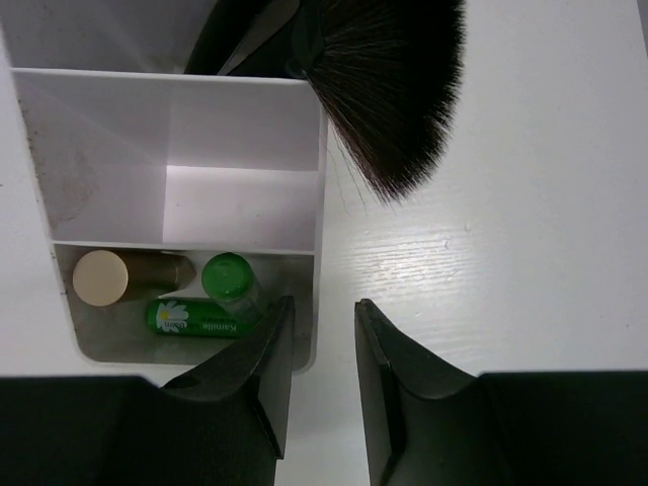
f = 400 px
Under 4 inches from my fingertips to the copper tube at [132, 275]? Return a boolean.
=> True
